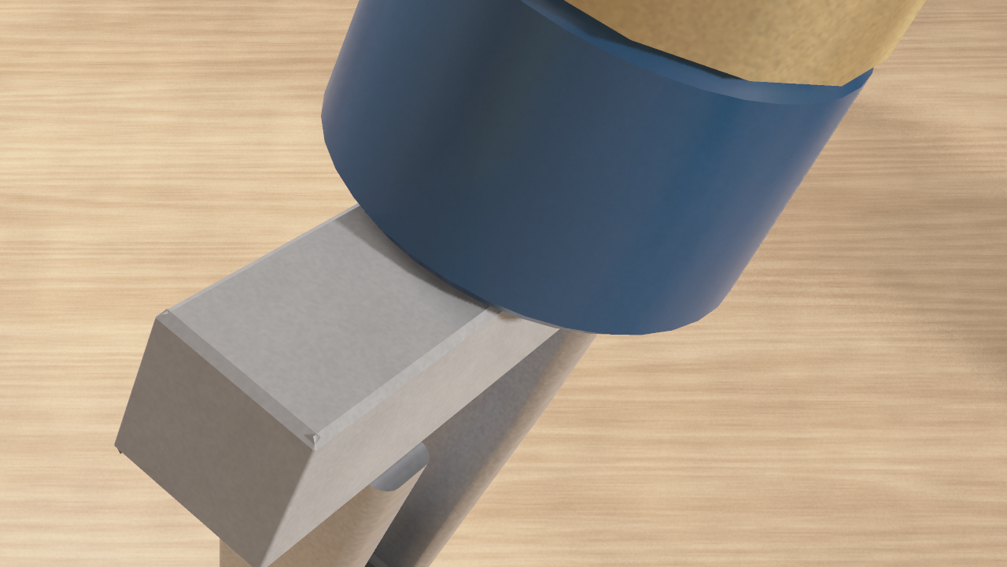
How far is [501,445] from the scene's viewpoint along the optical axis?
0.905ft

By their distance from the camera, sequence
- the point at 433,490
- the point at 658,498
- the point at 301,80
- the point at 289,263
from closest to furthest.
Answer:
the point at 289,263, the point at 433,490, the point at 658,498, the point at 301,80

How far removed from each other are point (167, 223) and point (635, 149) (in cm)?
39.3

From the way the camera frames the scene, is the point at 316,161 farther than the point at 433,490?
Yes

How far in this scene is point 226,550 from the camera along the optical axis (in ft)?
0.80

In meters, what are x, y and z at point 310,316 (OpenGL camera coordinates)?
(-0.024, -0.004, -0.181)

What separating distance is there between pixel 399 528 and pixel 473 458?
0.076 feet

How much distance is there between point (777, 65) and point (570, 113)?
25 mm

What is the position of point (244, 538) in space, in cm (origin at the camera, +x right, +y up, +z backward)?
(-3.2, -3.1, -18.0)

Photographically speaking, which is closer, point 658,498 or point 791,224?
point 658,498

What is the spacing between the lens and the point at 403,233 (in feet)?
0.63

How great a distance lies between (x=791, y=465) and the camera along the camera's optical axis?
1.494ft

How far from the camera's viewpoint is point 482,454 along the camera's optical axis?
0.28 metres

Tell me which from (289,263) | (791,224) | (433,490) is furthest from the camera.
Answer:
(791,224)

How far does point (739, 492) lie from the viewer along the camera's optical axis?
448 mm

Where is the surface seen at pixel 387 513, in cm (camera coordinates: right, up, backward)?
(-1.7, -3.4, -21.6)

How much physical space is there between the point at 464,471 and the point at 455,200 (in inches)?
4.13

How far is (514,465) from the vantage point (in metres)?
0.46

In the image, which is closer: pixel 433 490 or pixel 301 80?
pixel 433 490

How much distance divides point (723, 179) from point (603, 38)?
26 mm

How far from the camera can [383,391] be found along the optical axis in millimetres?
177

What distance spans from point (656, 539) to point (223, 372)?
0.28 m

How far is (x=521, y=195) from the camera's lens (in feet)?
0.60
